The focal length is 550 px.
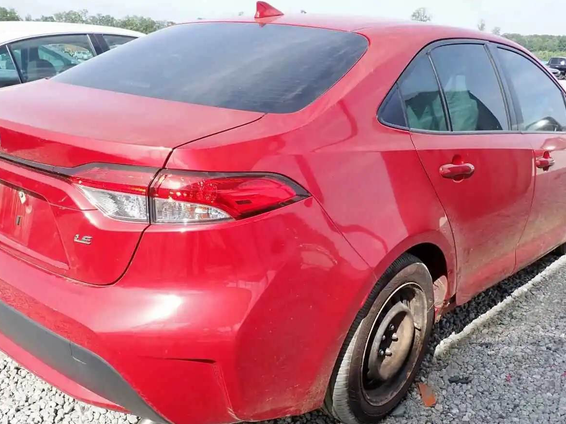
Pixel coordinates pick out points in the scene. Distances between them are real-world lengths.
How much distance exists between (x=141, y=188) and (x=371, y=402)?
1326mm

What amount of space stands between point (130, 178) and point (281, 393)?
84 cm

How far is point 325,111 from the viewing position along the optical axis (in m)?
1.86

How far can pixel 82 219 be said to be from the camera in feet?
5.28

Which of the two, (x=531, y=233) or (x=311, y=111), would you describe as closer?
(x=311, y=111)

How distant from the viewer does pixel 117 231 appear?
1559mm

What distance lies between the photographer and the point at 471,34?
112 inches

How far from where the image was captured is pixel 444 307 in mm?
2641

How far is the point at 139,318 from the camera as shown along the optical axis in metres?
1.55

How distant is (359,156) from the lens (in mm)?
1893

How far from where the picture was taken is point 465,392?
8.36 ft

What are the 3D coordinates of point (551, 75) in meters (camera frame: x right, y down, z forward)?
(1.71, -0.87, 3.58)

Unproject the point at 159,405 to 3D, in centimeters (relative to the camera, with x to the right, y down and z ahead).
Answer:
(-38, 59, 164)

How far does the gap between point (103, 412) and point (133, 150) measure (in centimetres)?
136

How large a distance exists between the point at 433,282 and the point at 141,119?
1.50 m

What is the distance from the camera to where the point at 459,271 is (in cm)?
256

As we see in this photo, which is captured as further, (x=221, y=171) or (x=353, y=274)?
(x=353, y=274)

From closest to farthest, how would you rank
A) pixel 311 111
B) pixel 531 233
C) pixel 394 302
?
pixel 311 111
pixel 394 302
pixel 531 233

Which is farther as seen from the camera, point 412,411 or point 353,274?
point 412,411

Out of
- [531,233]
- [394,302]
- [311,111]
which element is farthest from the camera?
[531,233]

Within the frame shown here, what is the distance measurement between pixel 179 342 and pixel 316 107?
2.88 ft

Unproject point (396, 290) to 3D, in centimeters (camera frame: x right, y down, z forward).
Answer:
(44, 30, 213)

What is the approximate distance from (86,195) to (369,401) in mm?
1373
